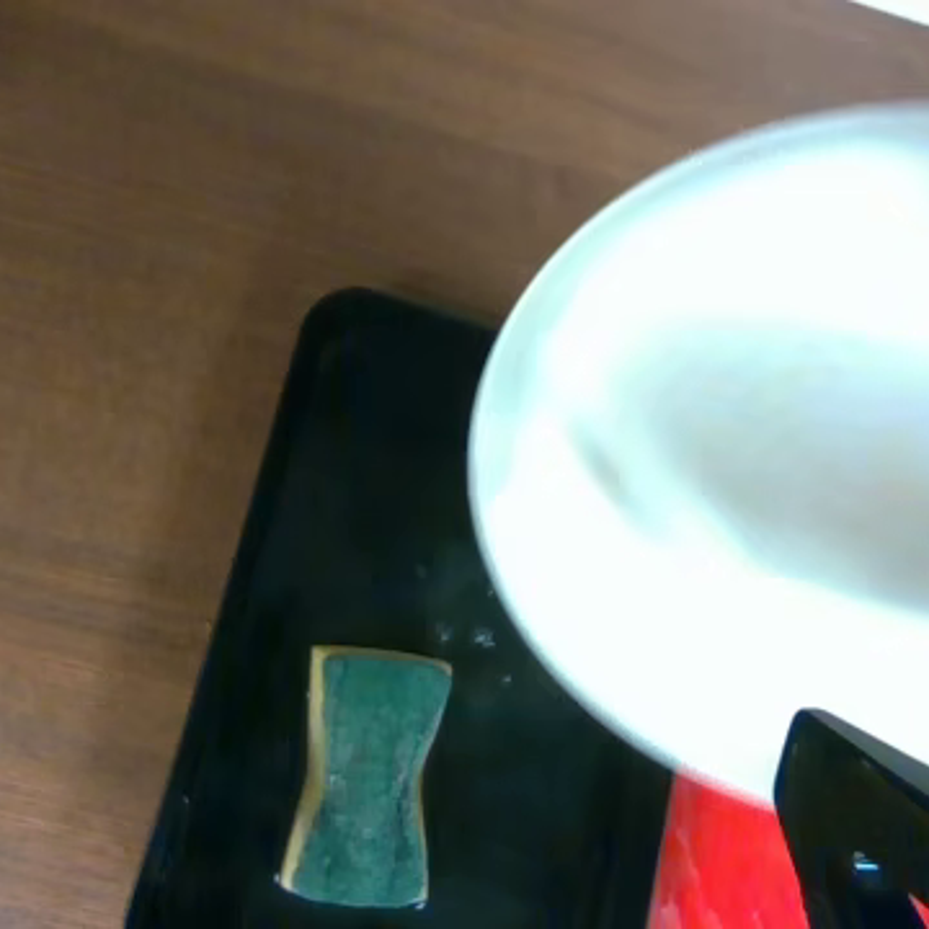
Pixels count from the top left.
How far away from the viewer does the black tray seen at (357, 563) sit? 14.1 inches.
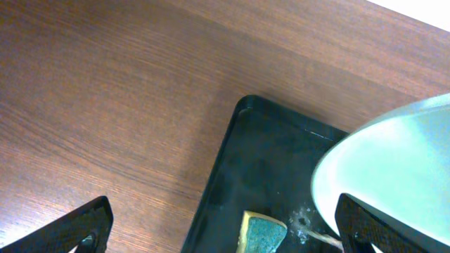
How far away from the viewer does the sponge sit? 11.1 inches.
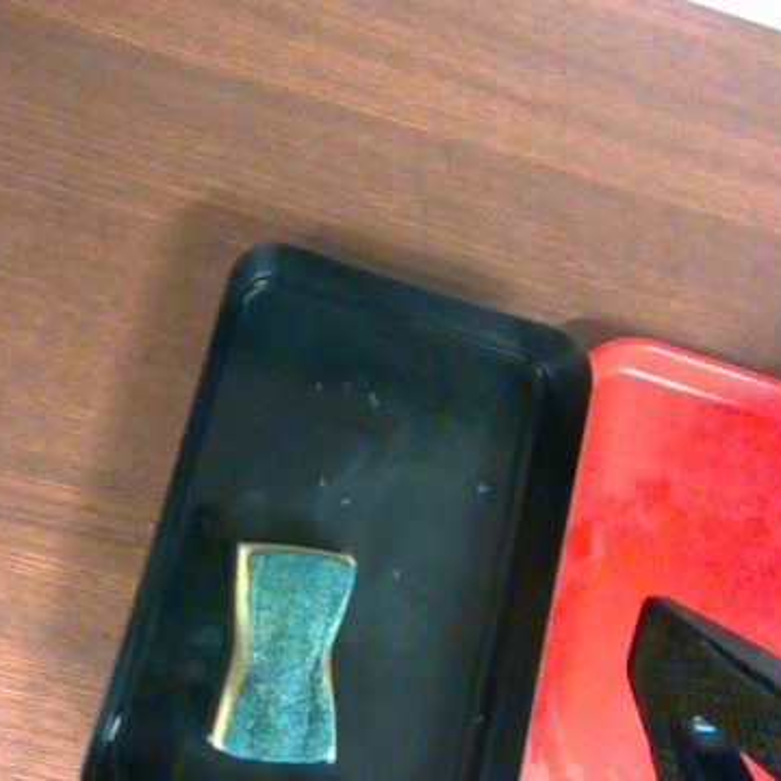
How far away from the viewer does the red tray seen at (769, 497) sit? 15.5 inches.
